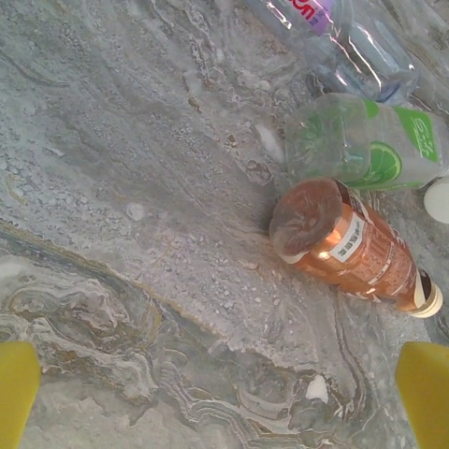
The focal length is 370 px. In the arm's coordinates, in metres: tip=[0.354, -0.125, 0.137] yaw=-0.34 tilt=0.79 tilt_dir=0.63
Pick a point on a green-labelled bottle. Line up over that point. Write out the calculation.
Green-labelled bottle: at (366, 145)
Going straight down, the gripper lands at: (105, 325)
Offset right in the image ≈ 0.140 m
Offset up in the image ≈ 0.108 m
Image right, in the arm's axes = (cos(yaw), sin(yaw)) = (cos(-0.34), sin(-0.34)) = (0.943, -0.333)
Image up, in the arm's axes = (-sin(yaw), cos(yaw)) = (0.333, 0.943)
Move = offset right · image right + offset up · image up = 0.140 · (0.943, -0.333) + 0.108 · (0.333, 0.943) = (0.168, 0.055) m
Target = tip + move = (0.354, -0.125) + (0.168, 0.055) = (0.522, -0.070) m
Distance to move = √(0.168² + 0.055²) = 0.177 m
Already lined up (within 0.02 m)? 0.177 ≥ 0.02, so no
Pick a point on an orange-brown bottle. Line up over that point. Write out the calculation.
Orange-brown bottle: at (347, 242)
Going straight down, the gripper lands at: (105, 325)
Offset right in the image ≈ 0.114 m
Offset up in the image ≈ 0.044 m
Image right, in the arm's axes = (cos(yaw), sin(yaw)) = (cos(-0.34), sin(-0.34)) = (0.943, -0.333)
Image up, in the arm's axes = (-sin(yaw), cos(yaw)) = (0.333, 0.943)
Move = offset right · image right + offset up · image up = 0.114 · (0.943, -0.333) + 0.044 · (0.333, 0.943) = (0.122, 0.004) m
Target = tip + move = (0.354, -0.125) + (0.122, 0.004) = (0.476, -0.121) m
Distance to move = √(0.122² + 0.004²) = 0.122 m
Already lined up (within 0.02 m)? 0.122 ≥ 0.02, so no
